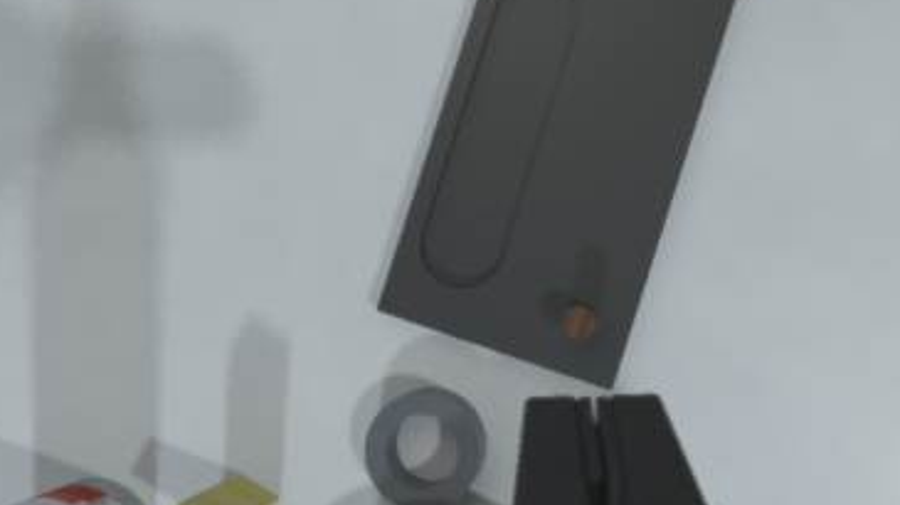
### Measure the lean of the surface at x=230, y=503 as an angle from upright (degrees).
0 degrees

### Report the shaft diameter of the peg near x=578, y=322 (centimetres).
1.3 centimetres

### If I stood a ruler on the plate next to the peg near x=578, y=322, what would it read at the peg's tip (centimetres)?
2.0 centimetres

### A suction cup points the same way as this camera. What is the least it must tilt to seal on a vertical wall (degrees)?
77 degrees

